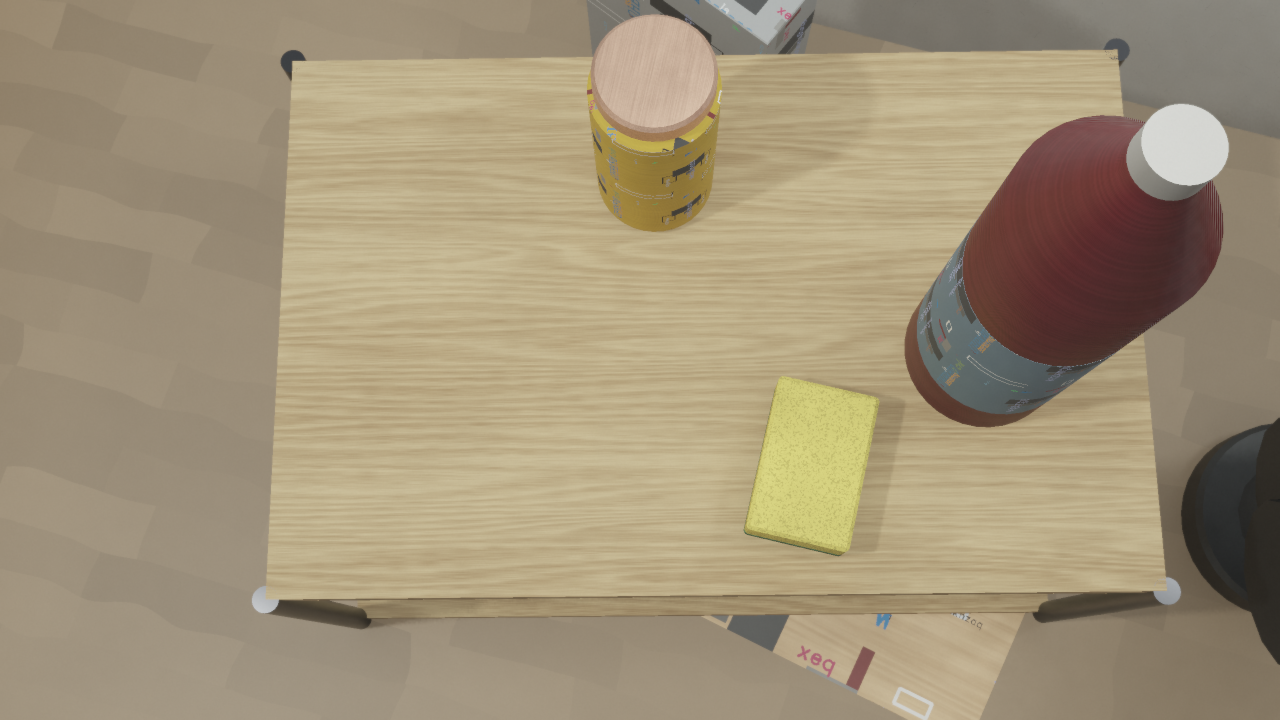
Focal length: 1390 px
Range to pixel (1239, 471)? Use a full sentence.
The estimated depth of pixel (1239, 471) from the camera is 98.6 cm.
Report the depth value at pixel (415, 266). Use a full sentence.
The z-distance from the camera to pixel (415, 266) is 80.2 cm.
the camera and the jar at (654, 121) more than 50 cm apart? (yes/no)
yes
depth of the sponge at (812, 466) relative to the bottle at (1070, 262), how much more
Use a full sentence.
Taking the bottle at (1070, 262) as the reference, the sponge at (812, 466) is farther away by 20.6 cm.
camera to pixel (244, 286) distance pls
Use a full sentence.
Pixel (244, 286) has a depth from the camera of 106.3 cm.
